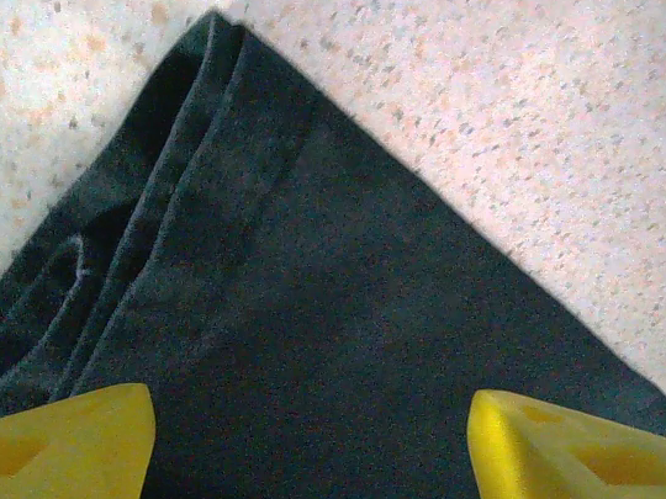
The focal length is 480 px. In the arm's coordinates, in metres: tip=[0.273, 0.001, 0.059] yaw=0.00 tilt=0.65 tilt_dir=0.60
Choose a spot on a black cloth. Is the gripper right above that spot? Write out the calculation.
Black cloth: at (244, 261)
Spot straight below the gripper: (215, 340)
Error right in the picture ≈ 0.010 m
Error up in the picture ≈ 0.022 m
Picture right, in the arm's axes = (cos(yaw), sin(yaw)) = (cos(0.00), sin(0.00)) = (1.000, 0.000)
Picture up, in the arm's axes = (-sin(yaw), cos(yaw)) = (0.000, 1.000)
Move = error right × picture right + error up × picture up = 0.010 × (1.000, 0.000) + 0.022 × (0.000, 1.000) = (0.010, 0.022) m
Goal = tip + move = (0.273, 0.001) + (0.010, 0.022) = (0.283, 0.023) m
Distance to move = √(0.010² + 0.022²) = 0.024 m
Lined up (within 0.02 m)? 0.024 ≥ 0.02, so no
